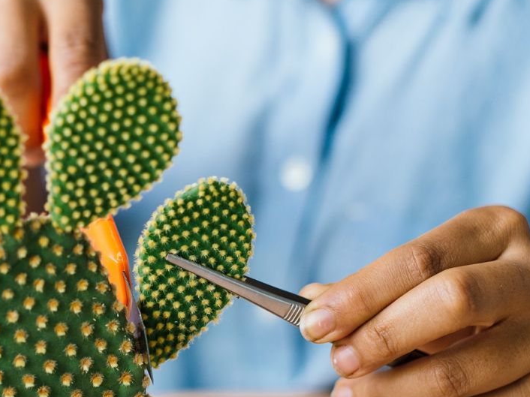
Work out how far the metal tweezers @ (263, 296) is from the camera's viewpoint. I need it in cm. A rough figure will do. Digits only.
44
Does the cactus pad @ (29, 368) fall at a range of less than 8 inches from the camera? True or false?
false
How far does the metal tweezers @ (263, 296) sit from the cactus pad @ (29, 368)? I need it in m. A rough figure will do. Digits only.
0.09
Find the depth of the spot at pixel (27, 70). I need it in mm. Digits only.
534
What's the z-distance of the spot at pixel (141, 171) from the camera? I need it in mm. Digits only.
406
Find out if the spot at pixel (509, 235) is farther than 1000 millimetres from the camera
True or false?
false
